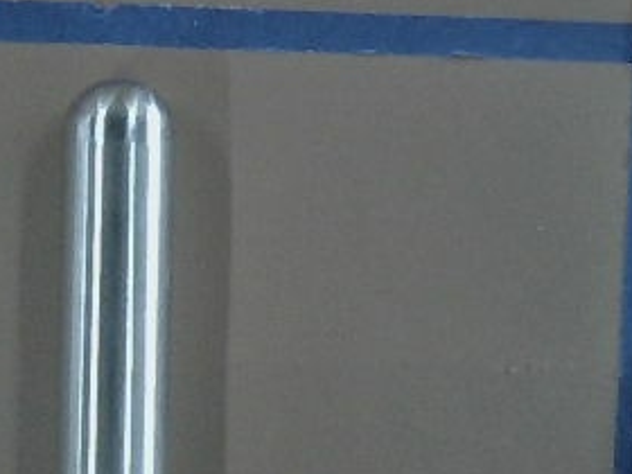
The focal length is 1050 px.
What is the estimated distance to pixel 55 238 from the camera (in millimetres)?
246

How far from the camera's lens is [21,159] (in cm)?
24.1

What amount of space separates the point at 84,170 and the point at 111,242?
0.056 ft

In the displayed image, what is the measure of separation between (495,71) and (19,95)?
4.43 inches

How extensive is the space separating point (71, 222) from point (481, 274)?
0.100m

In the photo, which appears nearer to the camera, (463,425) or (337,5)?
(337,5)

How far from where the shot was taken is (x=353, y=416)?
26.2 cm

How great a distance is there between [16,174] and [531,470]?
0.147 m

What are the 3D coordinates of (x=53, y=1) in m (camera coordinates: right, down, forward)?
(-0.060, -0.054, 0.236)

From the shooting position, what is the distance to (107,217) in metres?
0.233

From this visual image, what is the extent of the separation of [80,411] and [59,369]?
0.049ft

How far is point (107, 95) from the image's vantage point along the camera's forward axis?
23.1 centimetres

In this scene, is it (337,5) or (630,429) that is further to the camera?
(630,429)

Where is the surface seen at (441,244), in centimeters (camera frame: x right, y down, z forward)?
(3.1, 0.2, 25.8)

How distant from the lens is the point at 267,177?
0.818ft

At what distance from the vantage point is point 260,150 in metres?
0.248

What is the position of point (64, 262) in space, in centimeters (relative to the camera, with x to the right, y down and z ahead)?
(-5.9, 0.6, 24.6)

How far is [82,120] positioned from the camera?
0.232 metres

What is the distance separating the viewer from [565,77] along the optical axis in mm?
255

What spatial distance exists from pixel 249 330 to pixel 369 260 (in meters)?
0.033
